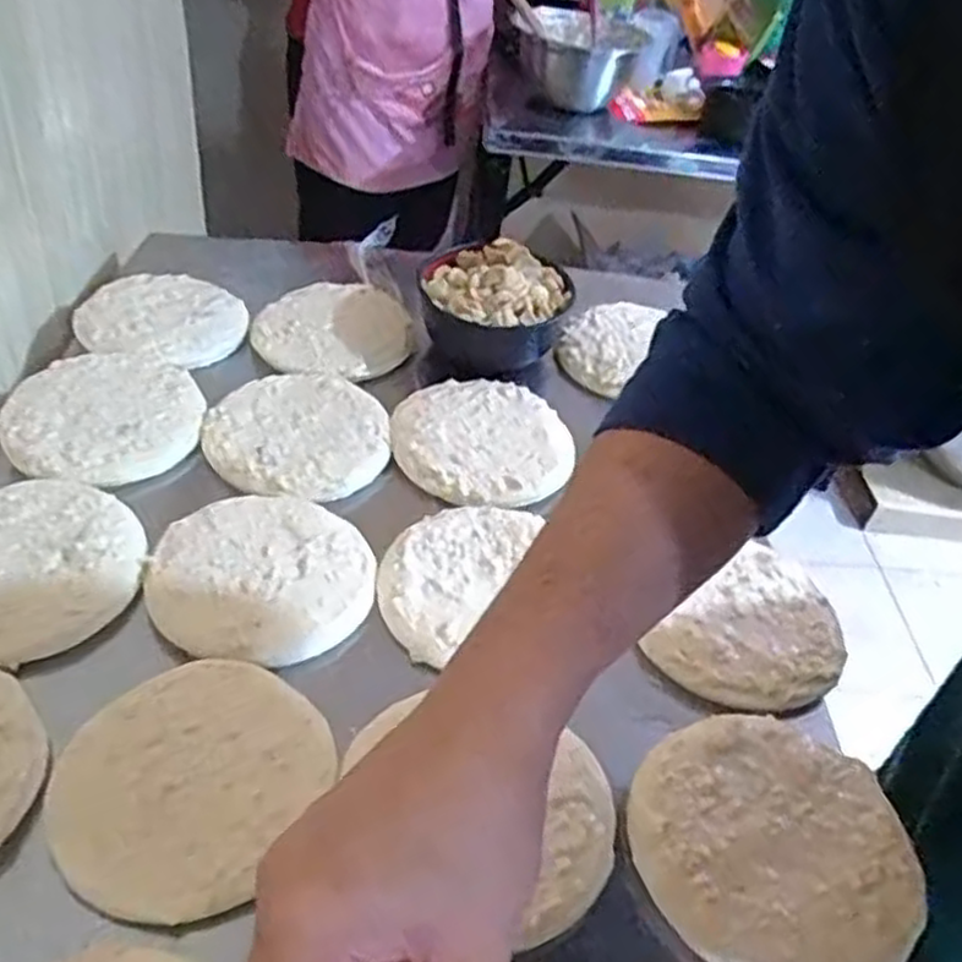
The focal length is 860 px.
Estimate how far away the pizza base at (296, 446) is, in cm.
69.8
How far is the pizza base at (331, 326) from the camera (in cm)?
82.0
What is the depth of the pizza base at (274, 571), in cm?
58.0
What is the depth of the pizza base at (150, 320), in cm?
79.3
